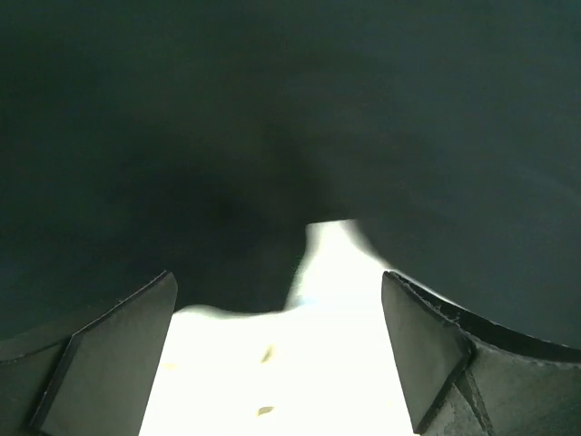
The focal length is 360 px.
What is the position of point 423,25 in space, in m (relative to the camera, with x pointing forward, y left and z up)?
(0.188, -0.068, 0.105)

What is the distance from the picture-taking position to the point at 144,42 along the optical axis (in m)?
0.150

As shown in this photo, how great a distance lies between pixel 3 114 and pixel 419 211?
0.719ft

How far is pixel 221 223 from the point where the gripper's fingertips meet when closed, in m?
0.053

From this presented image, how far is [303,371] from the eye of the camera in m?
0.239

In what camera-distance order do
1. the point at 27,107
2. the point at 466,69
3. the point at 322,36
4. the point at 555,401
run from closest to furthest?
the point at 555,401 < the point at 27,107 < the point at 322,36 < the point at 466,69

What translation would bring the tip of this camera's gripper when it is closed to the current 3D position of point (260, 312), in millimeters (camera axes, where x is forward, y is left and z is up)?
(63, 13, -30)

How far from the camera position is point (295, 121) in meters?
0.181

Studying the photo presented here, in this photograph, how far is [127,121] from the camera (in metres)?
0.155

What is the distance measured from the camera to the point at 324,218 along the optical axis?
20.5 cm

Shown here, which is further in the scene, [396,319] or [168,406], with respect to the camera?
[168,406]

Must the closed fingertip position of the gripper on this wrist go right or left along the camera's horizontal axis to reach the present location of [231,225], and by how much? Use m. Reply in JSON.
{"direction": "left", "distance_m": 0.026}

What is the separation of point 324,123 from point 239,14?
0.213 feet

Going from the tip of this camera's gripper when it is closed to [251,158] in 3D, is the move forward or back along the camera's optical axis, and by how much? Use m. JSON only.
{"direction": "forward", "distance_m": 0.030}

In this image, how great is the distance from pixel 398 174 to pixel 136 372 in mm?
170

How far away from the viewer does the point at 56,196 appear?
0.157 m

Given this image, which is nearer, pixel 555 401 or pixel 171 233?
pixel 555 401

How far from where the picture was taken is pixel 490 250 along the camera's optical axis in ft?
0.858

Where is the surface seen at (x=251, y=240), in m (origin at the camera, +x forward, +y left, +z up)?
(0.193, 0.025, -0.010)

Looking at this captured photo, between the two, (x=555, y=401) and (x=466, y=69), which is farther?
(x=466, y=69)

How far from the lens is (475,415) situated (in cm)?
7.3

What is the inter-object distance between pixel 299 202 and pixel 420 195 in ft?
0.272

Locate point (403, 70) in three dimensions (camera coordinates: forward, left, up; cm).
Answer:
(19.3, -5.9, 8.3)

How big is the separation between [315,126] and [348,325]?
13.4cm

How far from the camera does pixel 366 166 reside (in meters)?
0.204

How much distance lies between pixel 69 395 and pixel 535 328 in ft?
1.175

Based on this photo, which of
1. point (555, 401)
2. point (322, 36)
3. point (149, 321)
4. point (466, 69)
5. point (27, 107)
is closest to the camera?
point (555, 401)
